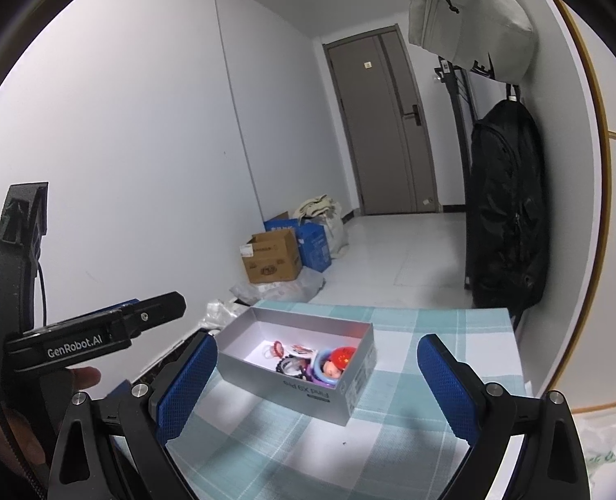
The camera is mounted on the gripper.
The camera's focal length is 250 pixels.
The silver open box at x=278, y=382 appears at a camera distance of 0.215 m.
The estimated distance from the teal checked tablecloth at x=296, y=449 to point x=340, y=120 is 2.651 m.
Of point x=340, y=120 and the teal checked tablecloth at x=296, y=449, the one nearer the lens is the teal checked tablecloth at x=296, y=449.
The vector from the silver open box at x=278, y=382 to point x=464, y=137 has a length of 0.977 m.
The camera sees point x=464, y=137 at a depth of 0.742 m.
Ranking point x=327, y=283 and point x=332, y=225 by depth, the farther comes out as point x=332, y=225.
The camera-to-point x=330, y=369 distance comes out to 0.248 m.
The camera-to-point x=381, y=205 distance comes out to 2.524 m.
